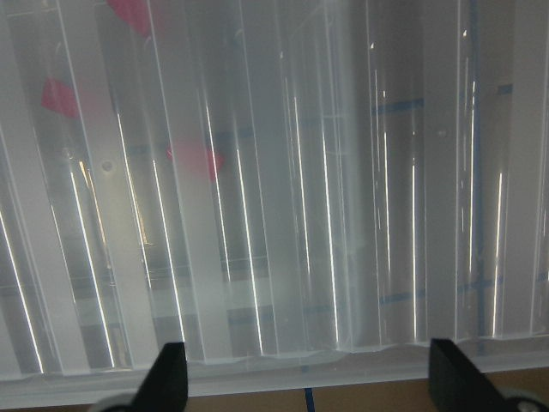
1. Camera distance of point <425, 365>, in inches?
16.7in
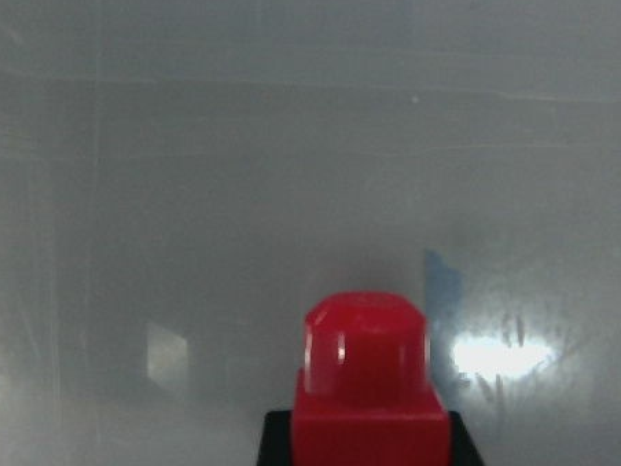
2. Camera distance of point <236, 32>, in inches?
6.3in
